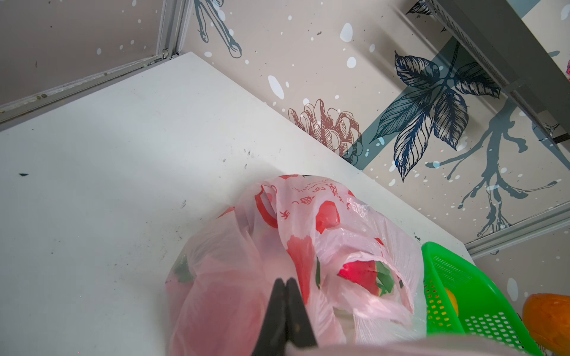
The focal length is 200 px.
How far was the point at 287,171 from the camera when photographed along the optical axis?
1.422 ft

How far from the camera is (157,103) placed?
0.34 meters

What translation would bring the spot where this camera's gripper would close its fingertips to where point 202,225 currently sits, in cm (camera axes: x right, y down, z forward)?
(-10.7, 1.3, 17.1)

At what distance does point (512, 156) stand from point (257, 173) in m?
0.74

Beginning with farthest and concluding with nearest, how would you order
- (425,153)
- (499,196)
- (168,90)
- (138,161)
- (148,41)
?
1. (499,196)
2. (425,153)
3. (148,41)
4. (168,90)
5. (138,161)

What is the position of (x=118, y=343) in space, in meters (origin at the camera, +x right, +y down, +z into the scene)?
(-0.139, 0.133, 0.167)

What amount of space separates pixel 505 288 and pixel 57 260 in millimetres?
1100

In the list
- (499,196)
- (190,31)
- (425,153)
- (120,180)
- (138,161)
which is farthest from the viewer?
(499,196)

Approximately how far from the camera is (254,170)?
38.0cm

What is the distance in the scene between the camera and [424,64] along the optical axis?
0.48m

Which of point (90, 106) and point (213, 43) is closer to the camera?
point (90, 106)

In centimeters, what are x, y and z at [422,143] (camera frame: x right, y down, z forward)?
(41.0, -8.3, 59.5)

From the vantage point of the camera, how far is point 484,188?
0.65 metres

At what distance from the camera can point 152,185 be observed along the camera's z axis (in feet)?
0.85

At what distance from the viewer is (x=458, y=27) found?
12.25 inches

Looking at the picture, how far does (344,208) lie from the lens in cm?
22.0

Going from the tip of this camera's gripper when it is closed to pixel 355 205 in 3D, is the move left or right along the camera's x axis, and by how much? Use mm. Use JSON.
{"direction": "right", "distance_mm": 84}

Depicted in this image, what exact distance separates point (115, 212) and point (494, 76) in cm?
58.7

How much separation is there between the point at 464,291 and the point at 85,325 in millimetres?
642

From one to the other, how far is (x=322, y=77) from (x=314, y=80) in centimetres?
2.2

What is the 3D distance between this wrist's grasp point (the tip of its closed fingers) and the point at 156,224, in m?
0.20

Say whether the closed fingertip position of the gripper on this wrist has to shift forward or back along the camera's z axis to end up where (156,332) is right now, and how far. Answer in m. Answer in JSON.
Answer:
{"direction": "forward", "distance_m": 0.089}

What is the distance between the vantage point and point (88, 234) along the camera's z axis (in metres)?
0.20

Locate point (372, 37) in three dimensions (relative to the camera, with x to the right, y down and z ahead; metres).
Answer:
(0.205, -0.293, 0.463)

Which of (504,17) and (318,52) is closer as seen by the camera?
(504,17)

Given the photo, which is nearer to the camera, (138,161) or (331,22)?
(138,161)

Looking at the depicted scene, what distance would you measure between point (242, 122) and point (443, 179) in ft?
2.17
